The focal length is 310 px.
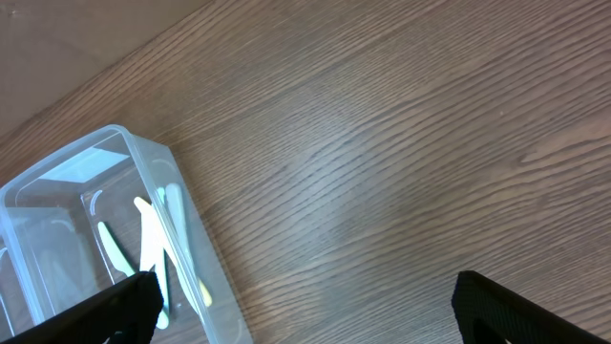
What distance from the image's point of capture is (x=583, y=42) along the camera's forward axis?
34.2 centimetres

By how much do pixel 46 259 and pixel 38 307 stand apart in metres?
0.061

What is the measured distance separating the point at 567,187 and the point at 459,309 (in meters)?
0.348

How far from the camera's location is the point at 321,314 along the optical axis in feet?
1.256

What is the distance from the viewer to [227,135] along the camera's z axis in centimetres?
41.8

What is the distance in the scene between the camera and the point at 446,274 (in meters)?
0.358

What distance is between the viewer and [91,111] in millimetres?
460

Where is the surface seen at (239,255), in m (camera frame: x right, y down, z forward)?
(-0.083, 0.111, 0.406)

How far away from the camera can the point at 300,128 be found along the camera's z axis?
15.71 inches

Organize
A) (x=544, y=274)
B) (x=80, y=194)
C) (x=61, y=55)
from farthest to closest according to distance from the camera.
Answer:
(x=80, y=194) > (x=61, y=55) > (x=544, y=274)

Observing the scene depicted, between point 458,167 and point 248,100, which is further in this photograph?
point 248,100

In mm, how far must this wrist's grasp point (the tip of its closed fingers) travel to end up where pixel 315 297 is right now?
316

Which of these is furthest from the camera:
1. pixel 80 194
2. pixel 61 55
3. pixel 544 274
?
pixel 80 194

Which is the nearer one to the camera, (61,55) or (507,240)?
(507,240)

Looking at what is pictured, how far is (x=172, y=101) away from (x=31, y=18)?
0.165 meters

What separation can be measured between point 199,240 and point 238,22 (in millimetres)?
301

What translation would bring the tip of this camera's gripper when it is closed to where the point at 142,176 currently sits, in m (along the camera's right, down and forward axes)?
(-0.172, -0.029, 0.238)

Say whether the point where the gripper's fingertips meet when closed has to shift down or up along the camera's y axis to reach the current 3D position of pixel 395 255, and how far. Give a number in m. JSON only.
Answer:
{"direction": "down", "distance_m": 0.066}

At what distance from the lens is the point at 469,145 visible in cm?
35.9

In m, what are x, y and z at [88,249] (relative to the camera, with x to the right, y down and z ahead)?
(-0.313, 0.115, 0.447)

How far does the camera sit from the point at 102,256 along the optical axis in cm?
44.2

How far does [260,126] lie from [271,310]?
237 mm

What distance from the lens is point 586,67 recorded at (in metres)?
0.340

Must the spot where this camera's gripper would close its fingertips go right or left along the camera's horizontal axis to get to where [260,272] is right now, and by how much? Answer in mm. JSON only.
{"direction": "left", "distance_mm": 55}

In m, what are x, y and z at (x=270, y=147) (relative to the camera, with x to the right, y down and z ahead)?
(-0.042, -0.030, 0.405)

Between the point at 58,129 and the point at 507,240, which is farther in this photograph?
the point at 58,129

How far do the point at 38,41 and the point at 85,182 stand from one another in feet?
0.596
